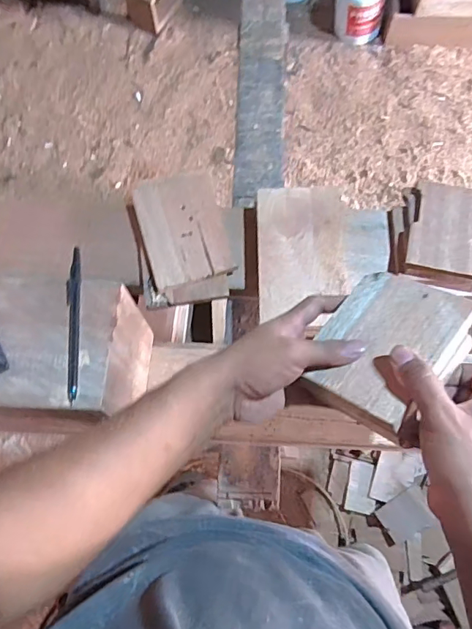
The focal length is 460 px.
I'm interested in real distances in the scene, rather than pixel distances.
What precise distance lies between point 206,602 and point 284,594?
0.175 ft

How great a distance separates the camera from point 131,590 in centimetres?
33.0

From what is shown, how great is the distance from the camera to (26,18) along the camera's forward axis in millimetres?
1742

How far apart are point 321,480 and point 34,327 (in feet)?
3.31

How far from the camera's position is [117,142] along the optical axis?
65.99 inches

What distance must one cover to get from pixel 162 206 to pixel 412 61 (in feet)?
4.72

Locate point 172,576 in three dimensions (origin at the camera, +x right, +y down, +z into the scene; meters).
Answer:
(-0.045, 0.185, 0.319)

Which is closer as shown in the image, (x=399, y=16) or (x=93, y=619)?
(x=93, y=619)

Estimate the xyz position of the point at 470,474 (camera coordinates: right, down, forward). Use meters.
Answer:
(0.166, 0.114, 0.320)

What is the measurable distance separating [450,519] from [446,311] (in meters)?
0.17

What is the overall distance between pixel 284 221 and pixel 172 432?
0.35m

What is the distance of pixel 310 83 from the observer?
1.67 m

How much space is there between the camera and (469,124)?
1.60m

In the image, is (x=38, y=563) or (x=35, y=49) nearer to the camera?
(x=38, y=563)

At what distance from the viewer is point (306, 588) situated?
32.0 centimetres

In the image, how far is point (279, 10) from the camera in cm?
84.0

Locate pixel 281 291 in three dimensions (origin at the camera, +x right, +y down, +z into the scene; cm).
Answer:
(5.8, -2.9, 58.8)

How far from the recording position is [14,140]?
1.68 metres

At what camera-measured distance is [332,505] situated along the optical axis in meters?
1.22

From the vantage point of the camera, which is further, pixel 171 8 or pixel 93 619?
pixel 171 8

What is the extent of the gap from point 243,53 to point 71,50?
4.060ft

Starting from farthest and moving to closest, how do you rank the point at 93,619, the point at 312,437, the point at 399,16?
1. the point at 399,16
2. the point at 312,437
3. the point at 93,619

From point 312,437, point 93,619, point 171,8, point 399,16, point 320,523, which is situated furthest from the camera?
point 171,8
